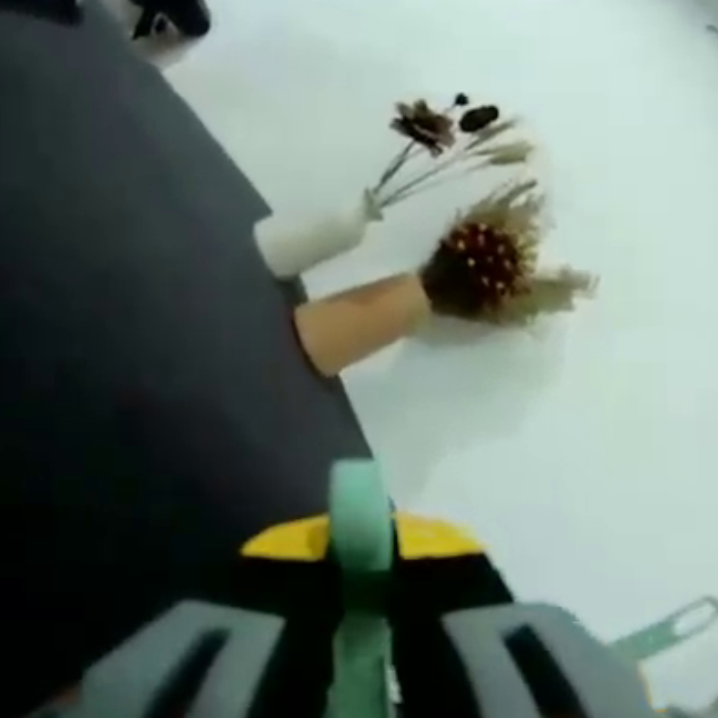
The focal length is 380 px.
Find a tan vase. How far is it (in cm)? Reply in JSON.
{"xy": [348, 325], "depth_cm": 39.6}
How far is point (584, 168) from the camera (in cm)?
53.5
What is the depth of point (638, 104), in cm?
53.5
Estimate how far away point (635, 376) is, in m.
0.484
